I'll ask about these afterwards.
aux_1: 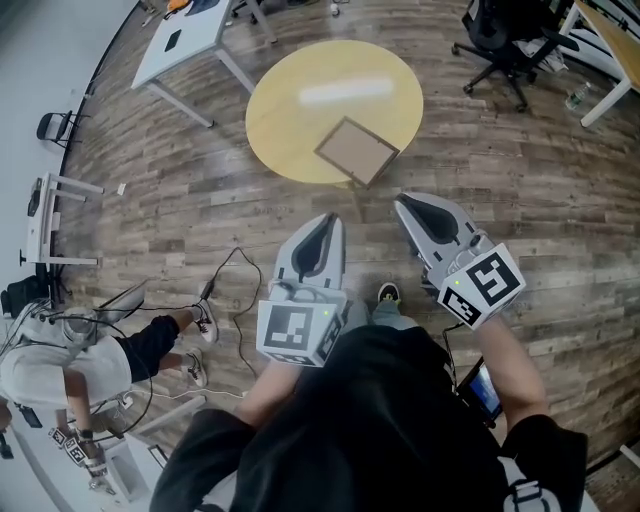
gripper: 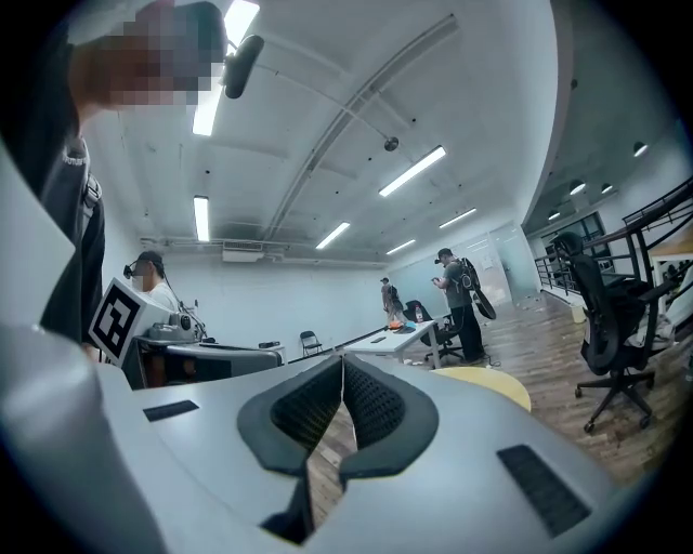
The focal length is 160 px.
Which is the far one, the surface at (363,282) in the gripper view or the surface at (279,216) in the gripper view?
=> surface at (363,282) in the gripper view
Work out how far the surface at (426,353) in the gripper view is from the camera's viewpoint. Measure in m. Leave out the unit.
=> 2.67
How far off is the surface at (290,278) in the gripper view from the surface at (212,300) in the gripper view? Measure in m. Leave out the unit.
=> 2.25
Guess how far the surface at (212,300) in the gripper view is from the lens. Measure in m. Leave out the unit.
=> 3.42
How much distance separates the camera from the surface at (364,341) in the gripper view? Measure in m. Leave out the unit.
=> 1.66
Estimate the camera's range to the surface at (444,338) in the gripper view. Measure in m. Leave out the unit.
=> 2.05
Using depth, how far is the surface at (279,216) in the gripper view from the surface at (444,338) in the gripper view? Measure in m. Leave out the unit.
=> 3.93
